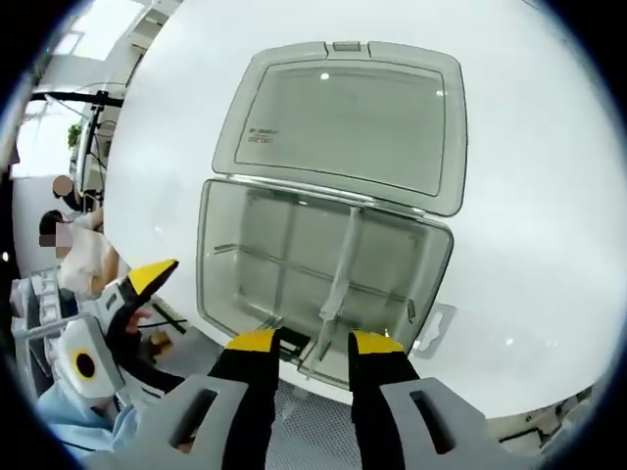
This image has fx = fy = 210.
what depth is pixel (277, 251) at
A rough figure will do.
0.17 m.
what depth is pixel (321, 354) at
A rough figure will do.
0.14 m.
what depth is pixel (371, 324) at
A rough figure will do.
0.15 m.
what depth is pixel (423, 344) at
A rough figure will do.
0.10 m.
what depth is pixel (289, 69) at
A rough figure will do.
0.12 m.
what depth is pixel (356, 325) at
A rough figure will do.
0.15 m.
